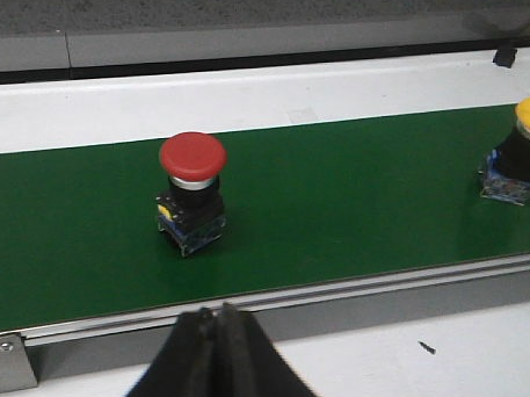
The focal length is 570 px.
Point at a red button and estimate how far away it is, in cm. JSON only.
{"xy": [191, 156], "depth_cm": 32.5}
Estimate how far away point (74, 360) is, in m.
0.390
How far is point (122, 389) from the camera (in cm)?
37.9
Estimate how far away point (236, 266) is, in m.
0.363
